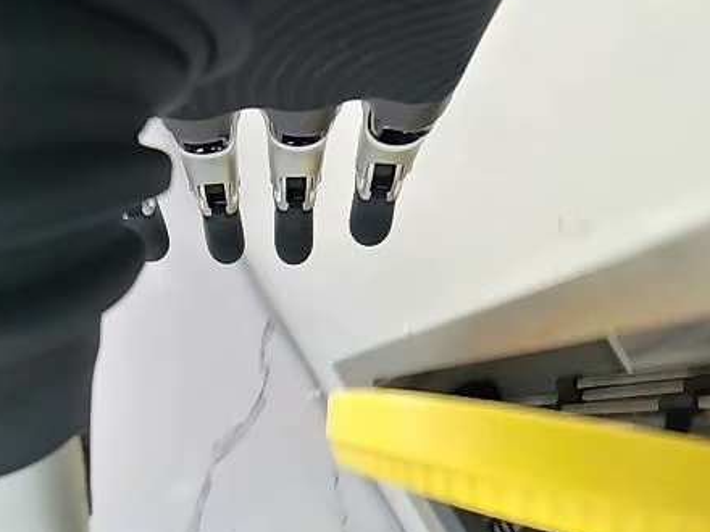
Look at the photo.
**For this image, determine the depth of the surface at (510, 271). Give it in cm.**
26.0cm from the camera.

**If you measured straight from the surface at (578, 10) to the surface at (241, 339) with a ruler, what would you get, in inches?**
That's roughly 15.8in.

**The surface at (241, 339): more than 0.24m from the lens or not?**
Yes

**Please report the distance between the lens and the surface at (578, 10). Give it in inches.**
It's about 6.9in away.

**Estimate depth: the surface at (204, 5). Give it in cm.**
About 6.0cm from the camera.

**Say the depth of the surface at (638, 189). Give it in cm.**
Estimated at 18.3cm.

